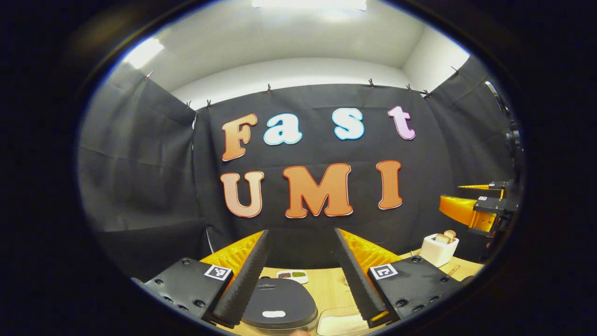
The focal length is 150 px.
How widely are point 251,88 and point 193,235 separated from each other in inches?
62.91

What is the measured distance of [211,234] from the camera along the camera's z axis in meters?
0.925

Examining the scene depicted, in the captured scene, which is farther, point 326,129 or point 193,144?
point 193,144

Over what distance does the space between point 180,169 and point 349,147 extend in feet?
3.668

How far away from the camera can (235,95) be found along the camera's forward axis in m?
1.271

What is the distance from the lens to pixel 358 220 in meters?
0.678

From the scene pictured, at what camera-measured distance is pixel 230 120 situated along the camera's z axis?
996 mm

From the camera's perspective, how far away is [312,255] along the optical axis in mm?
720

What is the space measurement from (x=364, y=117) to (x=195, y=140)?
1.276m

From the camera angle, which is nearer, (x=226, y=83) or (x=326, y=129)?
(x=326, y=129)

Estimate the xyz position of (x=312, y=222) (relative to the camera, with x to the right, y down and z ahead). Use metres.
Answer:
(0.074, 0.311, 0.746)

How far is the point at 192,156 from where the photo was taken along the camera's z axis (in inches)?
38.62

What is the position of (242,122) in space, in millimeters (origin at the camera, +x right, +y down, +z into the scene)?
(-396, -395, 964)

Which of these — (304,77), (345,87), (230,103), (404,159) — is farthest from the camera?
(304,77)

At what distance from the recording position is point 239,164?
911mm

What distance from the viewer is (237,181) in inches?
35.22

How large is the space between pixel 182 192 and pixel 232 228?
17.83 inches
